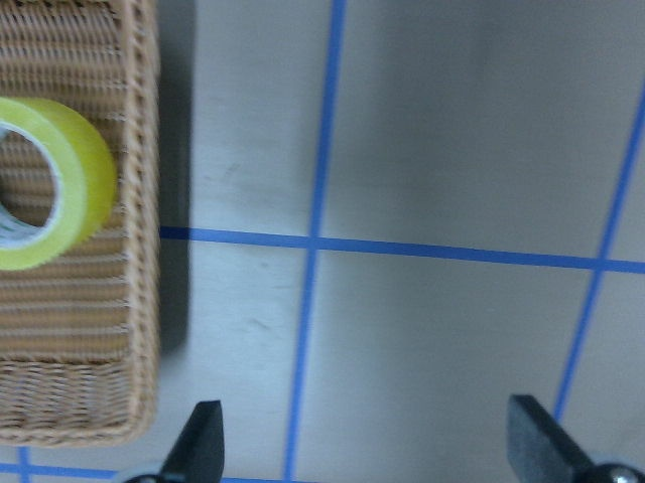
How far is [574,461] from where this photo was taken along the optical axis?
0.110 m

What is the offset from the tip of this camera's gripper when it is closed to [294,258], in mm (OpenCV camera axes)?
(-38, -44, 216)

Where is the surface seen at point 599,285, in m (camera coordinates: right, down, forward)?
(0.229, 0.038, 0.391)

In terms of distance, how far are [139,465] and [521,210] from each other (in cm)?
40.4

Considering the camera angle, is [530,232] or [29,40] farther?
[530,232]

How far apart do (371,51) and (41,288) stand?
31.0 cm

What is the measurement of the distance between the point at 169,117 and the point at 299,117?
96 millimetres

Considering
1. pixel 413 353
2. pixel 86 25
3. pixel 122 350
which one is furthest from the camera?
pixel 413 353

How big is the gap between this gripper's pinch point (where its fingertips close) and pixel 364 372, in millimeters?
254

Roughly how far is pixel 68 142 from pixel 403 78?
0.757ft

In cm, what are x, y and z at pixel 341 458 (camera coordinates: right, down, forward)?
(1.3, 20.2, 43.1)

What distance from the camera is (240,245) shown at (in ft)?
1.221

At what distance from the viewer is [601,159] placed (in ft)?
1.188

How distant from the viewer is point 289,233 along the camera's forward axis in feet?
1.217

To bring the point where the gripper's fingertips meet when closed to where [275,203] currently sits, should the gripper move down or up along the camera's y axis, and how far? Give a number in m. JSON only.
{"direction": "up", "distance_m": 0.087}

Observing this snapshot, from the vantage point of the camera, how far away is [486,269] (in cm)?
38.4

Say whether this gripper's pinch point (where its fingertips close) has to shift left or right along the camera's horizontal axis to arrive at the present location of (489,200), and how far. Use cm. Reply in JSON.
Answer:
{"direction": "right", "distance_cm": 11.6}

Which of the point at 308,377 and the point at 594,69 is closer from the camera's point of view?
the point at 594,69

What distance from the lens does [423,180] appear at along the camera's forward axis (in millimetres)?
362

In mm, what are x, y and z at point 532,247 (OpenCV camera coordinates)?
(168, 5, 380)

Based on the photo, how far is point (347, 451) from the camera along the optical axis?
1.407 feet

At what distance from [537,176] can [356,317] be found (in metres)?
0.183

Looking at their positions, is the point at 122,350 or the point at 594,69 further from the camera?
the point at 122,350

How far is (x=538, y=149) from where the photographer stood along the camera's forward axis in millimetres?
358

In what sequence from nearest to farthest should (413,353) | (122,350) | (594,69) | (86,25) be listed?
(86,25) → (594,69) → (122,350) → (413,353)

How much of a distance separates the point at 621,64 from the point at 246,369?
38.0cm

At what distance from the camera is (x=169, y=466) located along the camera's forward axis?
111 millimetres
